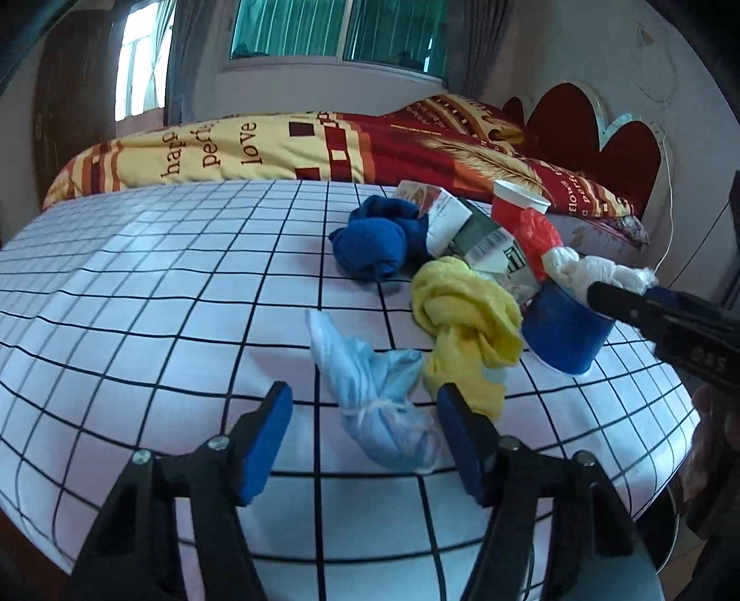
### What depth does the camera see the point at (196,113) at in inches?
about 52.4 inches

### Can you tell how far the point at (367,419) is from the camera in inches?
about 4.2 inches

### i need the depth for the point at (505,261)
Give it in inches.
about 6.7 inches

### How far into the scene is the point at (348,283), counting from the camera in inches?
about 8.7 inches

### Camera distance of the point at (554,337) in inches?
about 6.6 inches

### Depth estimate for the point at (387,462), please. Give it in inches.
about 4.3 inches

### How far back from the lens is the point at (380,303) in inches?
about 8.1 inches

